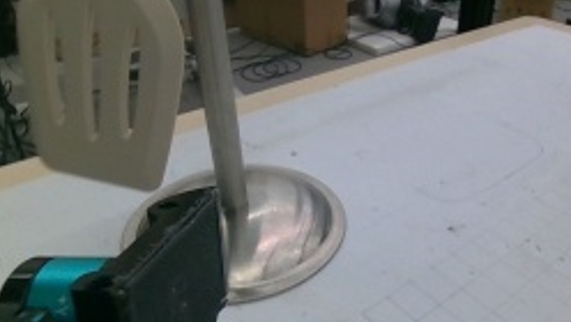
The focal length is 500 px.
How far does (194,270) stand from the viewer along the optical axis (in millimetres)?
85

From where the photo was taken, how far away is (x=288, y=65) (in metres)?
2.37

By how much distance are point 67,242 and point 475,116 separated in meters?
0.37

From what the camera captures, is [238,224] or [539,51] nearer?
[238,224]

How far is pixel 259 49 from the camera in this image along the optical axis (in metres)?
2.59

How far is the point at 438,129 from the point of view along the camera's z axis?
45.9 cm

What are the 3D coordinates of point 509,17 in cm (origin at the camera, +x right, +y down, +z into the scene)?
(127.4, -82.3, 273.0)

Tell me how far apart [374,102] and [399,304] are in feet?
0.91

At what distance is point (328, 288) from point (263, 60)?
221.2 cm

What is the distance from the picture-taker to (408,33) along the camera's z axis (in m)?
2.62

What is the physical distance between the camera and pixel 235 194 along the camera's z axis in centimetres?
33.6

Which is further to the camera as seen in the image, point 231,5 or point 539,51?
point 231,5

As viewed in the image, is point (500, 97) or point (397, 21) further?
point (397, 21)

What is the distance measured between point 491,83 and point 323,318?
386mm

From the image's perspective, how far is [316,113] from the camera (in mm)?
498

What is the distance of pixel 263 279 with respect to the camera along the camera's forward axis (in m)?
0.30

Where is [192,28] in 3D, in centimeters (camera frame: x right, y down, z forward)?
(-4.8, -7.0, 27.9)
